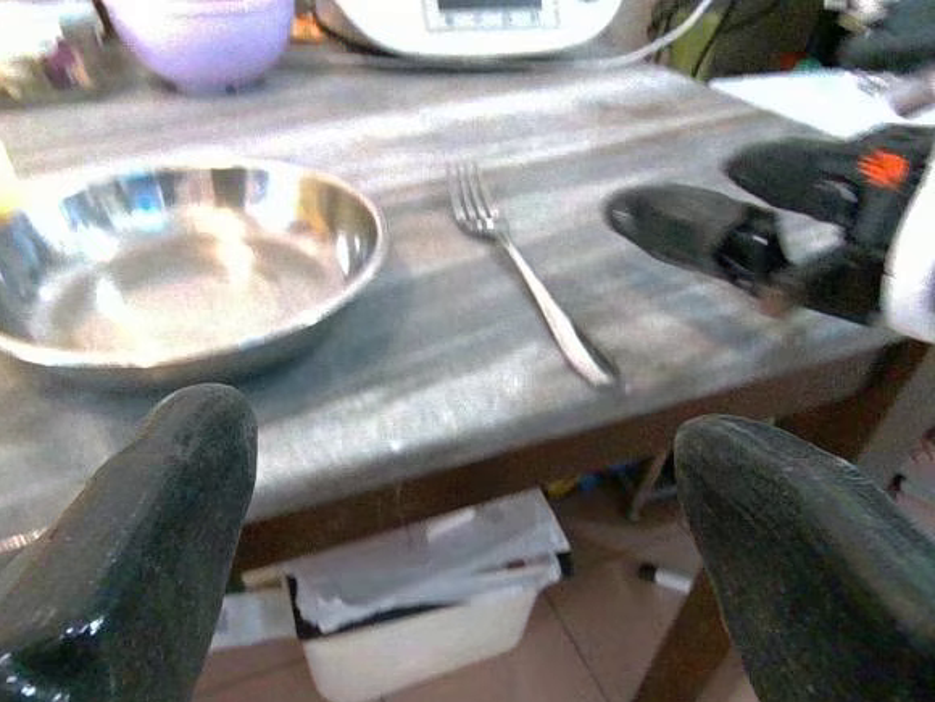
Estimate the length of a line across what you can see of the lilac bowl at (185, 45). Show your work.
True size ≈ 11.6 cm
Opposite edges: (126, 45), (286, 45)
Apparent size = 286 - 126 = 160 px
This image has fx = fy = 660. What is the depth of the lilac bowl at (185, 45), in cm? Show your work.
Distance from the camera = focal length · true size / apparent size = 660 · 11.6 / 160 = 47.9 cm
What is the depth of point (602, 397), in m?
0.235
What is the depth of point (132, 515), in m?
0.065
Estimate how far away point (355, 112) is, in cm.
47.2
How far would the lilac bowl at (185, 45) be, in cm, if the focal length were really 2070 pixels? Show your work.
Distance from the camera = focal length · true size / apparent size = 2070 · 11.6 / 160 = 150.1 cm
